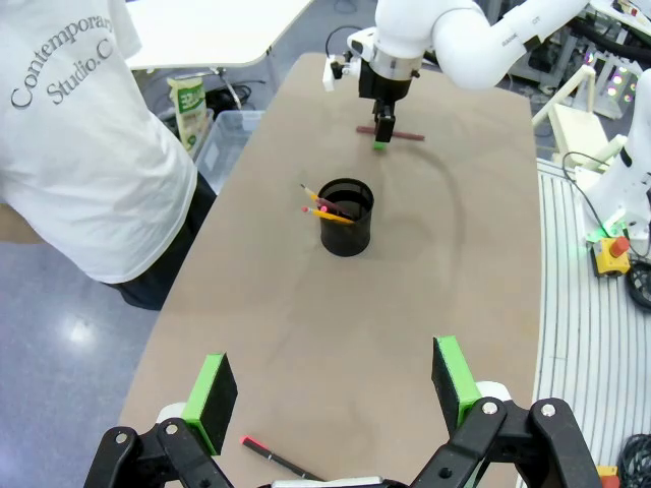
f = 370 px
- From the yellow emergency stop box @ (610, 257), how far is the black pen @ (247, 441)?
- About 803 mm
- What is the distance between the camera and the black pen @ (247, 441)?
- About 456 mm
